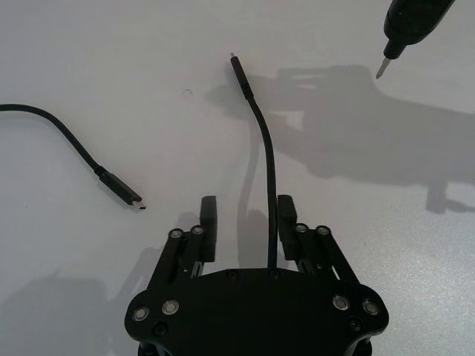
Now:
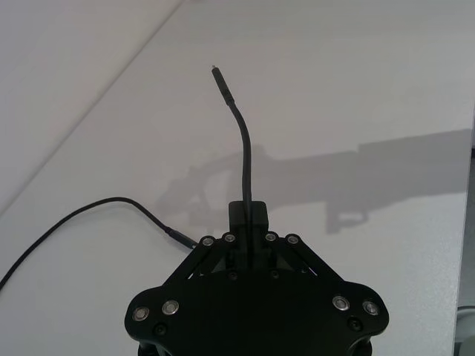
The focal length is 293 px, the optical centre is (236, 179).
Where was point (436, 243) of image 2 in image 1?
[459, 301]
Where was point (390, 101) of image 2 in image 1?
[447, 87]
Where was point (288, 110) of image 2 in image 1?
[315, 56]
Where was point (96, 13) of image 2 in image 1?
out of view
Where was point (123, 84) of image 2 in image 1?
out of view
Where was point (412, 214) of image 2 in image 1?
[438, 253]
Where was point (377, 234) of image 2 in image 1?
[390, 270]
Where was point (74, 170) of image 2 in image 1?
out of view
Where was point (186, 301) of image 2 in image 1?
on the gripper
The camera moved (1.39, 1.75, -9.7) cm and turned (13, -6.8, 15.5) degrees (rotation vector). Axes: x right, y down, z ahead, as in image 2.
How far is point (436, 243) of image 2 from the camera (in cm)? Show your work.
Match in image 1: (459, 301)
Lens distortion: small
Corrected for the turn = (459, 301) rotated by (-13, 6.8, -15.5) degrees = (593, 319)
Shift in x = 593 − 436 = 157 px
Pixels from centre = 593 − 236 = 357 px
Depth = (focal length × move right − pixels from centre × move ahead) ÷ shift = (293 × 1.39 − 357 × (-9.7)) ÷ 157 = (407.27 − (-3462.9)) ÷ 157 = 3870.17 ÷ 157 = 24.7 cm
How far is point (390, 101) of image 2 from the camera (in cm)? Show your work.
Match in image 1: (447, 87)
Lens distortion: small
Corrected for the turn = (447, 87) rotated by (-13, 6.8, -15.5) degrees = (462, 93)
Shift in x = 462 − 390 = 72 px
Pixels from centre = 462 − 236 = 226 px
Depth = (focal length × move right − pixels from centre × move ahead) ÷ shift = (293 × 1.39 − 226 × (-9.7)) ÷ 72 = (407.27 − (-2192.2)) ÷ 72 = 2599.47 ÷ 72 = 36.1 cm
